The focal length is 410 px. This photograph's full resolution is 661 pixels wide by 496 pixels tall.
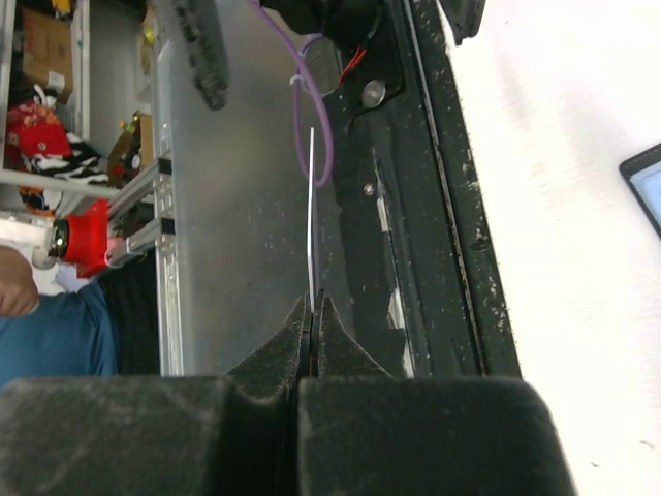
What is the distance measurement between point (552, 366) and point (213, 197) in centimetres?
52.5

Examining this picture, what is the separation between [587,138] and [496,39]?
0.399 ft

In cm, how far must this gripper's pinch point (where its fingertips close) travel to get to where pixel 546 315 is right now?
22.9

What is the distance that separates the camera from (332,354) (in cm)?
8.9

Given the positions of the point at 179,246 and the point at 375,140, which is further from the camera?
the point at 179,246

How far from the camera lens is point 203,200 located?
2.187ft

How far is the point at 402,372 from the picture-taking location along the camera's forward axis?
15.16 inches

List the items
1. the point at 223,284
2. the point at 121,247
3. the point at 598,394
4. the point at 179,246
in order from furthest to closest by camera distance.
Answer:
the point at 121,247, the point at 179,246, the point at 223,284, the point at 598,394

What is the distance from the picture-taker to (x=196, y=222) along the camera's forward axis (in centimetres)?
67.8

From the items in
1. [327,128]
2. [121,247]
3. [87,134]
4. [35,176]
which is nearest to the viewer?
[327,128]

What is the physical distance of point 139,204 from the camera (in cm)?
84.9

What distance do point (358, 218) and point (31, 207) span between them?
210.3 centimetres

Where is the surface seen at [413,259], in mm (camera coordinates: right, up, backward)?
(77, -9, -387)

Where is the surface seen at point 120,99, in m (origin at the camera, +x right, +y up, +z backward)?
(-1.186, 0.838, -2.235)

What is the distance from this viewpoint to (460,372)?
1.139 feet

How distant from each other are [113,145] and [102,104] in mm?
227

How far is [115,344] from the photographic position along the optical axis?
93.6cm

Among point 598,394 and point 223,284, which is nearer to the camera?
point 598,394

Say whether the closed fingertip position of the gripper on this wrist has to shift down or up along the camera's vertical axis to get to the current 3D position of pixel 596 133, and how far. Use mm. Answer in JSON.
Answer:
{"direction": "up", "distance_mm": 104}

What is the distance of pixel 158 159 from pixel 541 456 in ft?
2.688

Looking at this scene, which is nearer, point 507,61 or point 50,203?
point 507,61

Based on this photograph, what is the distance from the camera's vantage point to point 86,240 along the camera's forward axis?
2.943 feet

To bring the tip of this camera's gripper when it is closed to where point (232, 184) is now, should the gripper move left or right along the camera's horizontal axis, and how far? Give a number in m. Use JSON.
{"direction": "left", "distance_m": 0.145}

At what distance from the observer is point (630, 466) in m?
0.262

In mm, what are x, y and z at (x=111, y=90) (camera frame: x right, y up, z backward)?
(-1221, 878, -2203)

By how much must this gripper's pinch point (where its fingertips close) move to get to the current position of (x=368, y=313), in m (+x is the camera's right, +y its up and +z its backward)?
(0.042, -0.045, -0.269)
